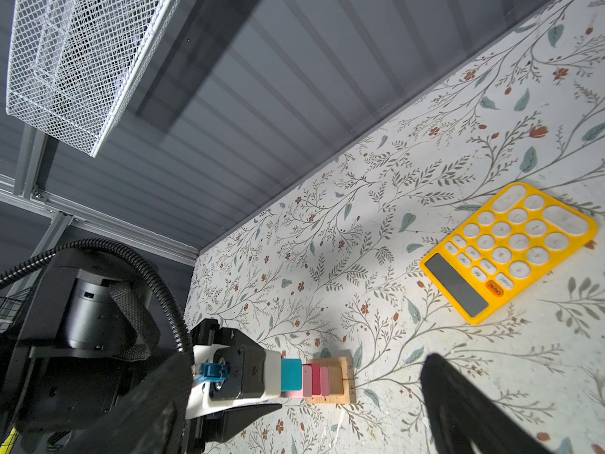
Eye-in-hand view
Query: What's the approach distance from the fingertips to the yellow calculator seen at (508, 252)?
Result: approx. 6.1 in
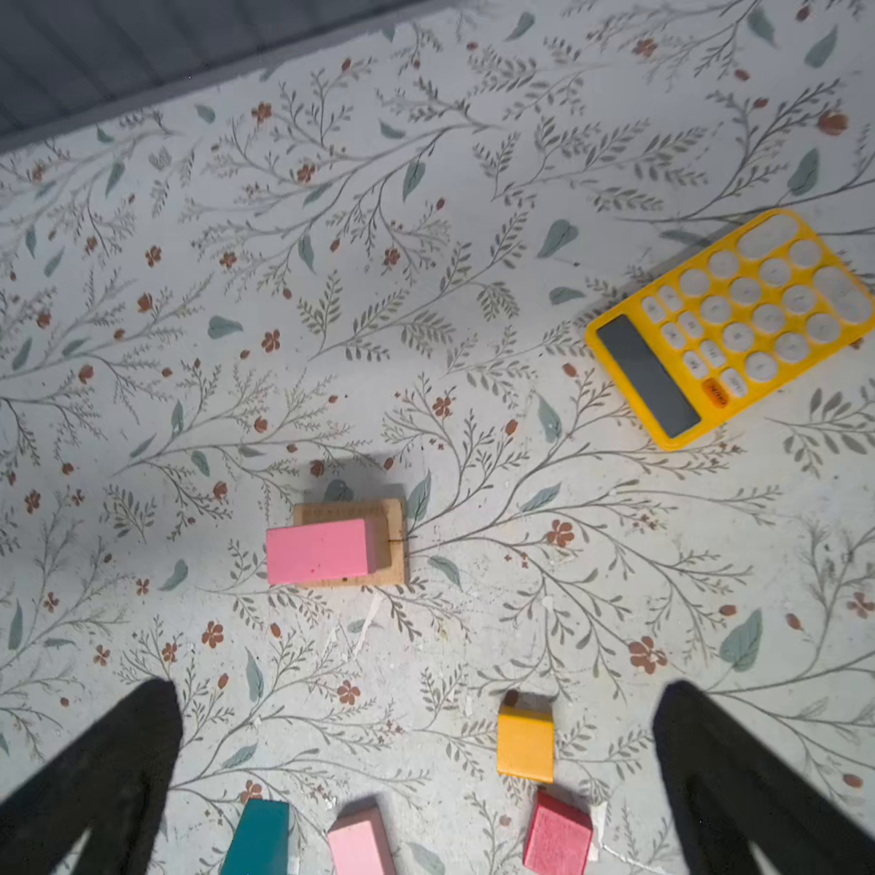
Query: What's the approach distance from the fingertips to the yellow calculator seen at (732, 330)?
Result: approx. 8.3 in
